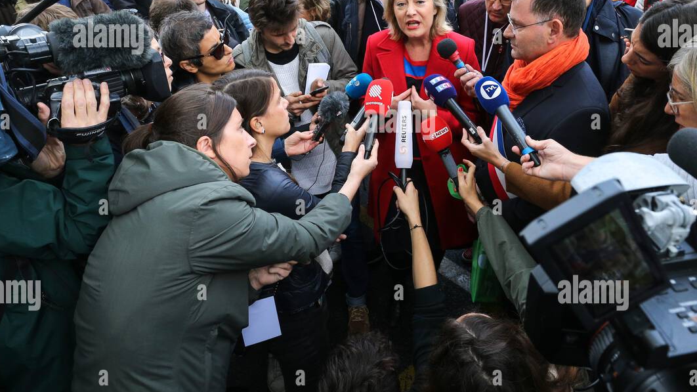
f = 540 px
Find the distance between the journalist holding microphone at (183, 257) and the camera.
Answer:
122 cm
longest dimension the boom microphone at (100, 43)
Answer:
25 cm
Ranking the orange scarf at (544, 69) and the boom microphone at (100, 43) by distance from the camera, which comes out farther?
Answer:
the orange scarf
